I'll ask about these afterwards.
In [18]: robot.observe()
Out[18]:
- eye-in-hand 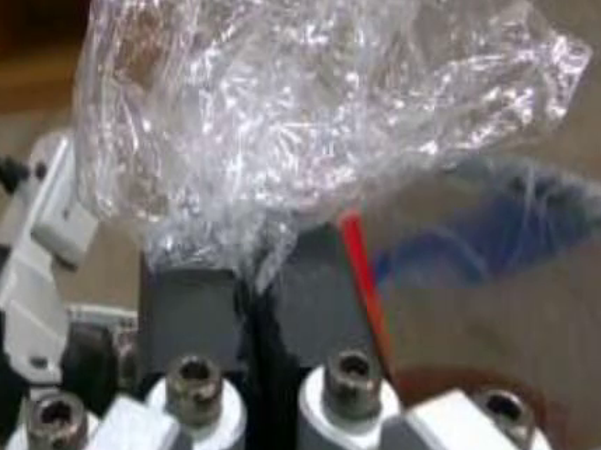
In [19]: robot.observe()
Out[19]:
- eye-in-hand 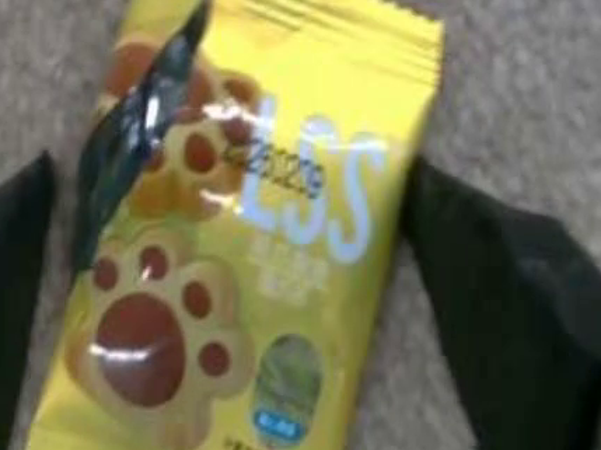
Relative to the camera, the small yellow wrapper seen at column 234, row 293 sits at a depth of 11.9 centimeters.
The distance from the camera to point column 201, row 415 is 11.9 centimeters.
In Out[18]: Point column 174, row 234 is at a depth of 11.9 centimeters.
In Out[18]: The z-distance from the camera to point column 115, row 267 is 101.8 centimeters.
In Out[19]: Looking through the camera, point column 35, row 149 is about 12.1 centimeters away.
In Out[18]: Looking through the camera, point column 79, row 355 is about 27.0 centimeters away.
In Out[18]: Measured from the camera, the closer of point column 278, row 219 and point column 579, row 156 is point column 278, row 219.
